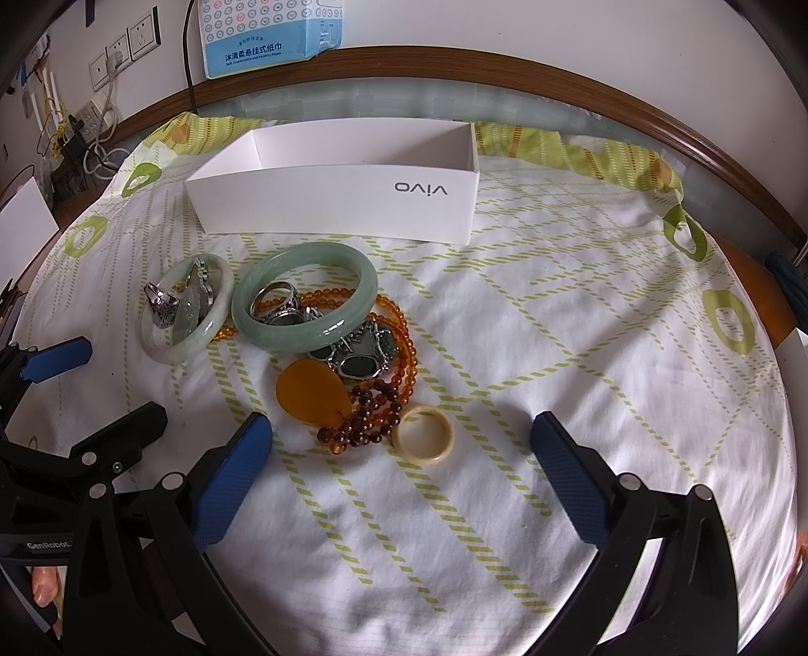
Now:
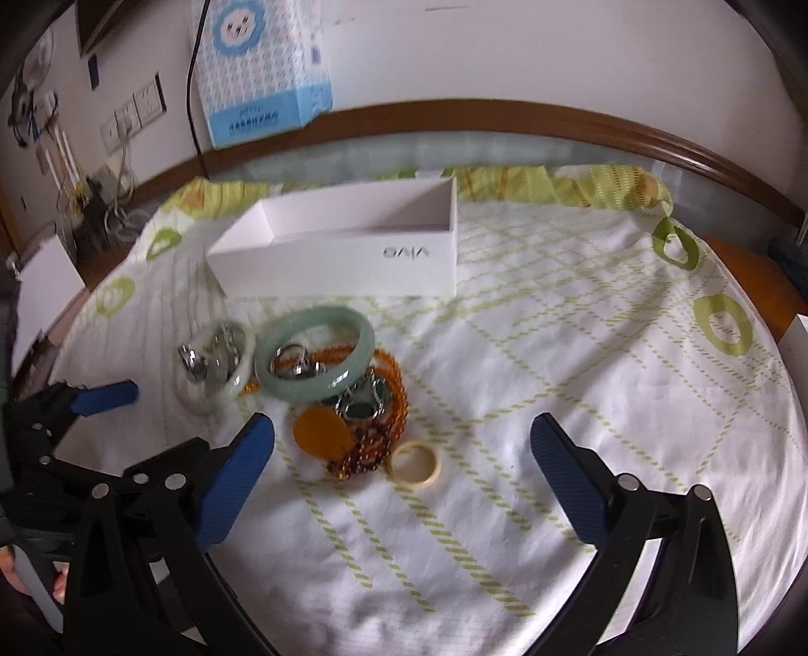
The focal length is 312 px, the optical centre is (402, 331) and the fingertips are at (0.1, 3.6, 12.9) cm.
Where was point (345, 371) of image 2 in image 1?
[341, 318]
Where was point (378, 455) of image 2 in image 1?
[384, 423]
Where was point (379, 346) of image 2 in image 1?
[381, 292]
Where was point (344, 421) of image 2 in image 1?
[339, 379]
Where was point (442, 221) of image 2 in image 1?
[458, 164]
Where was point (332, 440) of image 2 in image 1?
[324, 402]
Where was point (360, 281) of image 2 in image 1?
[360, 219]
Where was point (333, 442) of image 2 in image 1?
[326, 405]
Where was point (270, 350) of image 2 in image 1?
[251, 289]
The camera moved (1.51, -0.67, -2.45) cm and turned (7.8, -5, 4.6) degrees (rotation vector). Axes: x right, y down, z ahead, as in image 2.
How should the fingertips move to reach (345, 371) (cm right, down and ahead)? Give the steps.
Match in image 1: (341, 318)
Lens distortion: small
Without the rotation = (341, 318) rotated by (-7.8, 5, -4.6) degrees = (370, 364)
Parallax in x = 370 - 345 = 25 px
Pixels from centre = 370 - 402 = -32 px
Depth = (focal length × move right - pixels from centre × move ahead) / parallax = (312 × 1.51 - (-32) × (-2.45)) / 25 = (471.12 - 78.4) / 25 = 392.72 / 25 = 15.7 cm
Right of the camera = (x - centre x) × depth / focal length = (345 - 402) × 15.7 / 312 = -2.9 cm
Down from the camera = (y - centre y) × depth / focal length = (371 - 331) × 15.7 / 312 = 2.0 cm
From the fingertips = (right, down, depth) - fingertips = (-2.9, 2.0, 15.7) - (0.1, 3.6, 12.9) = (-3.0, -1.6, 2.8) cm
If I closed now, would that point be between the fingertips? no
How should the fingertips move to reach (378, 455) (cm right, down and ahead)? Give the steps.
Match in image 1: (384, 423)
Lens distortion: small
Without the rotation = (384, 423) rotated by (-7.8, 5, -4.6) degrees = (421, 471)
Parallax in x = 421 - 378 = 43 px
Pixels from centre = 421 - 402 = 19 px
Depth = (focal length × move right - pixels from centre × move ahead) / parallax = (312 × 1.51 - 19 × (-2.45)) / 43 = (471.12 - (-46.55)) / 43 = 517.67 / 43 = 12.0 cm
Right of the camera ≈ -1.0 cm
Down from the camera ≈ 5.1 cm
From the fingertips = (right, down, depth) - fingertips = (-1.0, 5.1, 12.0) - (0.1, 3.6, 12.9) = (-1.1, 1.5, -0.9) cm
If I closed now, would that point be between the fingertips? maybe
